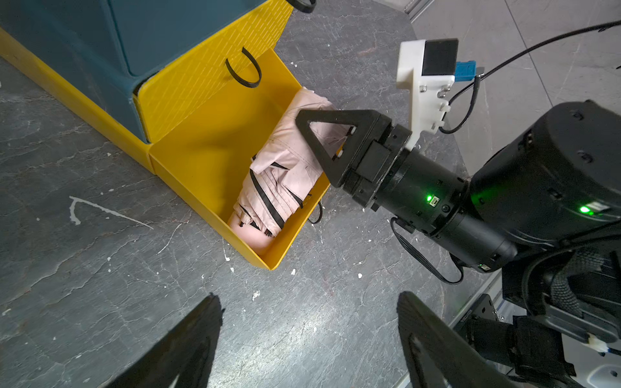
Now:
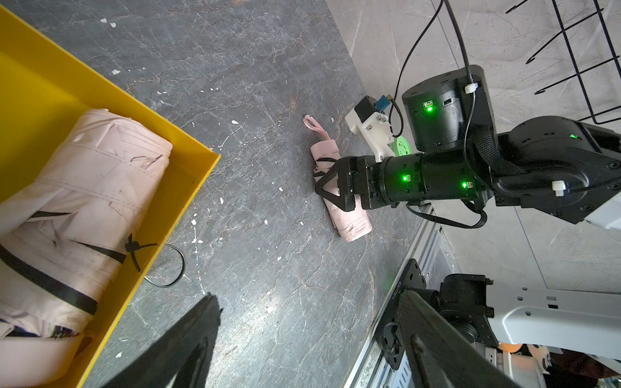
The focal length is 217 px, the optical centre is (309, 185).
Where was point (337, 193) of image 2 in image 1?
hidden
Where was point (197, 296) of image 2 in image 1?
[318, 242]
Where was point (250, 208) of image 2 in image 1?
hidden
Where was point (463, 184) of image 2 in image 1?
moved
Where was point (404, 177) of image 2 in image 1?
moved
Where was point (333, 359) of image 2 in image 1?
hidden
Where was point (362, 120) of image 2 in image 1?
moved
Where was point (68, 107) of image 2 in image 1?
[273, 108]
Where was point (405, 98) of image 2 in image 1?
moved
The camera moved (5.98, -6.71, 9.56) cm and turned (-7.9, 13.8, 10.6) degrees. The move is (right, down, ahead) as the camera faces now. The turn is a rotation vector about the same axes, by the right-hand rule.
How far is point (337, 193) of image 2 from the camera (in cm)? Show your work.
In image 1: hidden, so can't triangulate
Estimated depth ~ 30.0 cm
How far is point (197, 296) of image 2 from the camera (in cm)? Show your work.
In image 1: (318, 242)
Lens distortion: small, but non-square pixels can throw off triangulation
Estimated depth ~ 21.8 cm
